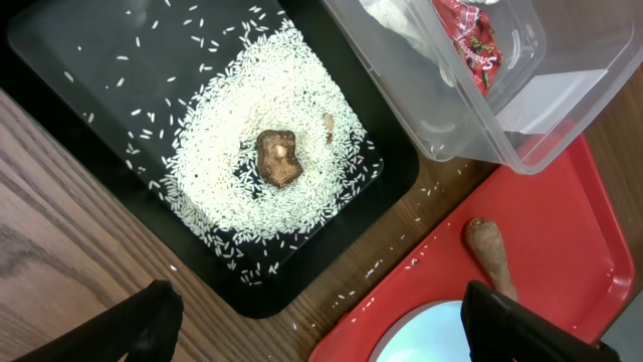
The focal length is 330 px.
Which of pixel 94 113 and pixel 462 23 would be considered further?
pixel 462 23

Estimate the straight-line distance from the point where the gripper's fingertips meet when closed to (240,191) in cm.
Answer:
17.9

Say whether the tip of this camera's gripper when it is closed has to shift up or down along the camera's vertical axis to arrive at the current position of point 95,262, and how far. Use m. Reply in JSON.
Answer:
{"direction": "down", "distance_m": 0.025}

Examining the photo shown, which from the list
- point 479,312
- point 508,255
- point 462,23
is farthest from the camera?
point 508,255

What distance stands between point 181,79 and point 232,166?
73 mm

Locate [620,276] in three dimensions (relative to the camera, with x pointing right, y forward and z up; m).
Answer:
(0.411, 0.444, -0.129)

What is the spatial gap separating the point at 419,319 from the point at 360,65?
254 mm

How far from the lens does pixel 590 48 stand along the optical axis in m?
0.288

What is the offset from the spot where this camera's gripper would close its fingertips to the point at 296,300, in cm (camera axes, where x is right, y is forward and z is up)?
(-2.2, 19.9, -7.3)

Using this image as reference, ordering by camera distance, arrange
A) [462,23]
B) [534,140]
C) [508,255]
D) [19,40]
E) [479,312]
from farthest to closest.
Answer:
[508,255], [462,23], [534,140], [19,40], [479,312]

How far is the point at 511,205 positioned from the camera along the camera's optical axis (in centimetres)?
36.5

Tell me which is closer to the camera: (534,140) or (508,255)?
(534,140)

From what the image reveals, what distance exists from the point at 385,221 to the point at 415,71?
14.2cm

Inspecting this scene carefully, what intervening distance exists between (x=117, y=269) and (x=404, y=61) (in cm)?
29.0

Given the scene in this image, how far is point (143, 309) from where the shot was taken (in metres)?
0.077

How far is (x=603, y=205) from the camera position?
1.332ft

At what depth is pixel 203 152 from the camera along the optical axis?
24.7 cm

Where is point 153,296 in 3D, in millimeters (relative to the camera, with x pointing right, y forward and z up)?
(-43, 82, -29)

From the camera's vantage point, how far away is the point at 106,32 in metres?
0.218

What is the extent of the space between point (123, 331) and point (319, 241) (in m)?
0.217

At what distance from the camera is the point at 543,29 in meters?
0.328

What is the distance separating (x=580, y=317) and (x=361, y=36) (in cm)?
46.7

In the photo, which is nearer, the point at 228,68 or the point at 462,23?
the point at 228,68

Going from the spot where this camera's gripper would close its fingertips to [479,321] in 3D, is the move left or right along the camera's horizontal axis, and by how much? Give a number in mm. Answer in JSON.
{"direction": "right", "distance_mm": 42}

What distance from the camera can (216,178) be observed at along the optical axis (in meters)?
0.253

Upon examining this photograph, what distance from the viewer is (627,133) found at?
0.425m

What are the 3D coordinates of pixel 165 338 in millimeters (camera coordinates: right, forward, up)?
(-42, 87, -42)
